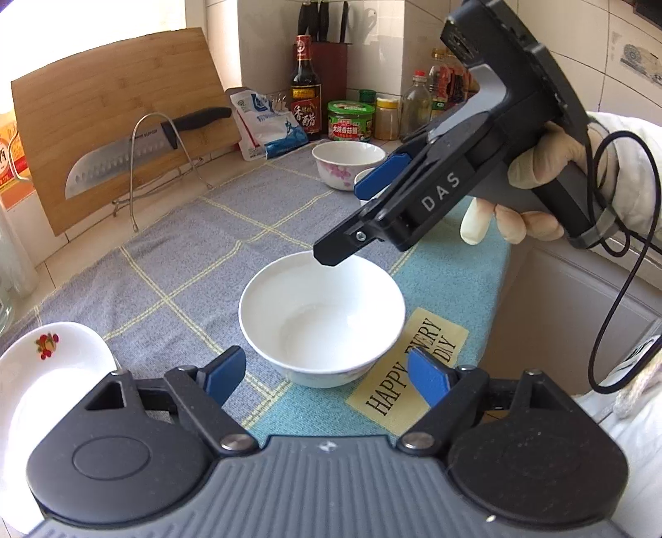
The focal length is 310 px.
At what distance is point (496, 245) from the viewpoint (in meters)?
0.350

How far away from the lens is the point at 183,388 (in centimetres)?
8.2

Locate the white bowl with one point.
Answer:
[322, 318]

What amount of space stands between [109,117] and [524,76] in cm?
47.6

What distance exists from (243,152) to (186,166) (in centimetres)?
11.5

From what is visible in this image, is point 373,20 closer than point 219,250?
No

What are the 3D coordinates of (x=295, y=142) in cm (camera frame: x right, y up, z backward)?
(-6.5, 27.2, -57.6)

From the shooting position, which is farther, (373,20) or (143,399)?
(373,20)

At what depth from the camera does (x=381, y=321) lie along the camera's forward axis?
0.182m

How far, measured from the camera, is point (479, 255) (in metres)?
0.333

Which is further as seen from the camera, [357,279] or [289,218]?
[289,218]

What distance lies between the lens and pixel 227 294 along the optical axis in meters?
0.286

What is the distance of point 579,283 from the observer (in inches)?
21.10

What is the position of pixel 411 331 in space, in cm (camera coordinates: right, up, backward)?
(7.1, -4.6, -25.3)

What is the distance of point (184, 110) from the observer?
406 mm

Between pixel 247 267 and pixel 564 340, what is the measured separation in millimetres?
793

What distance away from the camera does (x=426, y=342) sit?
24.3 cm

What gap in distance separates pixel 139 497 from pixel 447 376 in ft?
0.335
